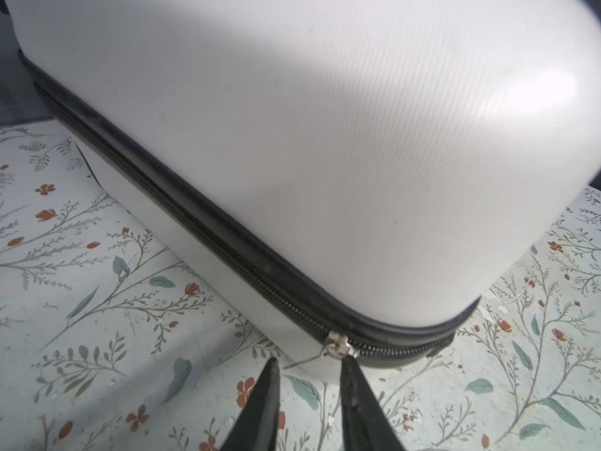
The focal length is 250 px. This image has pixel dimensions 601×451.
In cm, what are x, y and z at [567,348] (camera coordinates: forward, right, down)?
(23.4, 25.8, 11.1)

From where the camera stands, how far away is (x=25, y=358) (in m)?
0.180

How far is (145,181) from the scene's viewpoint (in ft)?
0.479

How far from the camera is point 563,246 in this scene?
13.03 inches

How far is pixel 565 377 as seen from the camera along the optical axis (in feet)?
0.706

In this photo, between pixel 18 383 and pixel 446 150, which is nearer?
pixel 446 150

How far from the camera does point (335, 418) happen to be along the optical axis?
17.7 centimetres

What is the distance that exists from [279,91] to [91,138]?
0.537 ft

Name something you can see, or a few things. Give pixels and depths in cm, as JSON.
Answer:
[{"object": "silver zipper slider", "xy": [336, 348], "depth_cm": 10.0}]

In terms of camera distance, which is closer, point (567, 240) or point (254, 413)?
point (254, 413)

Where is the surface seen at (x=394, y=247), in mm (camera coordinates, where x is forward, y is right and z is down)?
(71, 27, 6)

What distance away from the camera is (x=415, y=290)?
7.9 cm

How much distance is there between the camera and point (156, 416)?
0.167 m

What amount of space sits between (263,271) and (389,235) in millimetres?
59

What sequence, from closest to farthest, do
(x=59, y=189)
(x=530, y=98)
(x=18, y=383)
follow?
(x=530, y=98) → (x=18, y=383) → (x=59, y=189)

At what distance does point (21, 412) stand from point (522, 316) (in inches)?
16.16

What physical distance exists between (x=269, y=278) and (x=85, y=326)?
7.11 inches

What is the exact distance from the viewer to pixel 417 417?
183 mm
